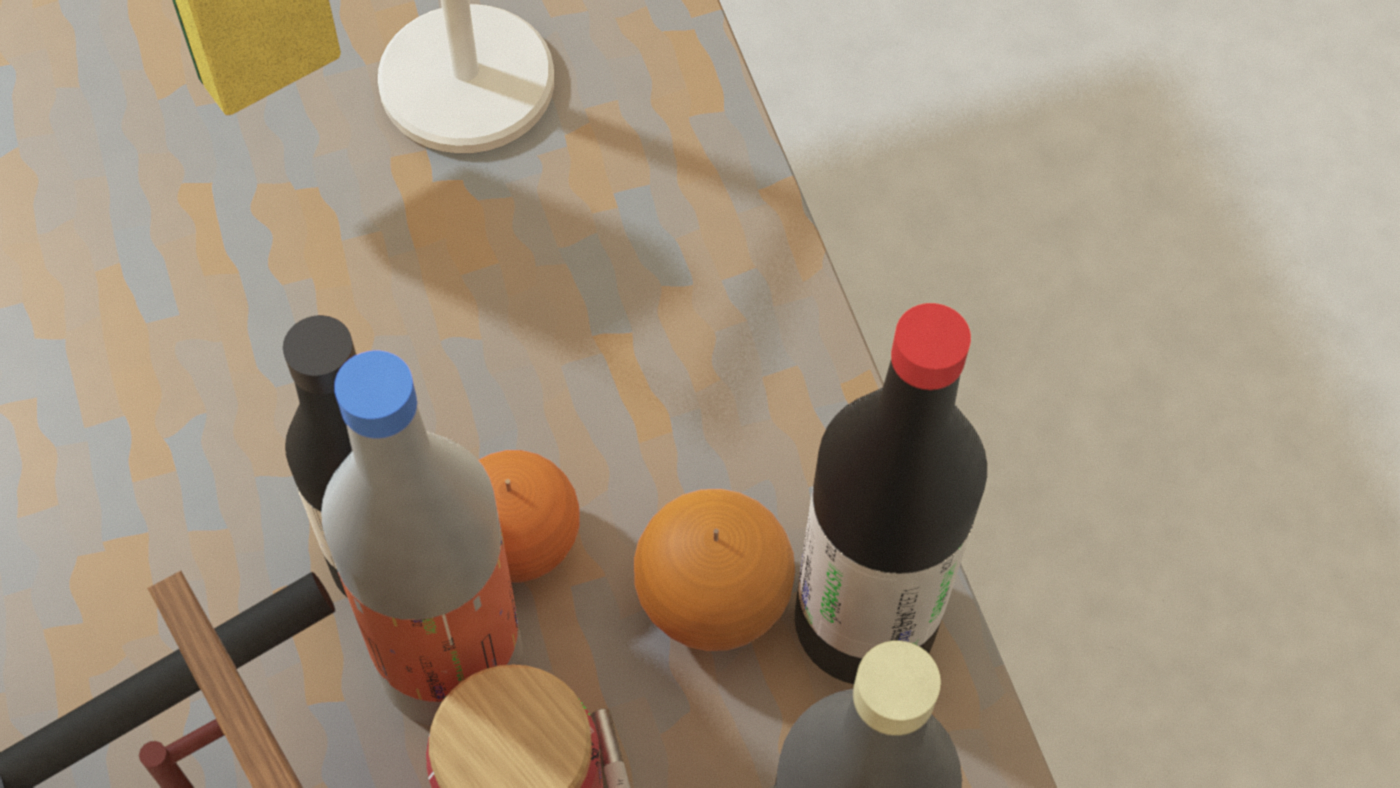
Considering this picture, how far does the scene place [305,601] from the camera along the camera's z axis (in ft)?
2.977

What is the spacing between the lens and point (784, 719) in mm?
1012

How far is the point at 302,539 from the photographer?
1.056 metres

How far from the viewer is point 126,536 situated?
1.056m

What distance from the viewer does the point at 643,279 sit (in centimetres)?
113.6

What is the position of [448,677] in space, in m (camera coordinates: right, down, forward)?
(-0.121, 0.136, 0.944)

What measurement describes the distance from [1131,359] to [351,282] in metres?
1.112

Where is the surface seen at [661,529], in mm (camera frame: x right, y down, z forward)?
(-19, 68, 988)

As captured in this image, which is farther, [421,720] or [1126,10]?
[1126,10]

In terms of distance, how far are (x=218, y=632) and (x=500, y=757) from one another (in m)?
0.143

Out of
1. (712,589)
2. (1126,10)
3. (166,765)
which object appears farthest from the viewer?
(1126,10)

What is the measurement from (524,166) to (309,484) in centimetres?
32.2

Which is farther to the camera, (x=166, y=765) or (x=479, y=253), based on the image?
(x=479, y=253)

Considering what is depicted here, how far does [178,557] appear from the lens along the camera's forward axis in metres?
1.050

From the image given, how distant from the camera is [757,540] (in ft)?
3.217

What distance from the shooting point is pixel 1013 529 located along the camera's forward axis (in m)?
1.942

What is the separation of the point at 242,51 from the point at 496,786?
0.419m
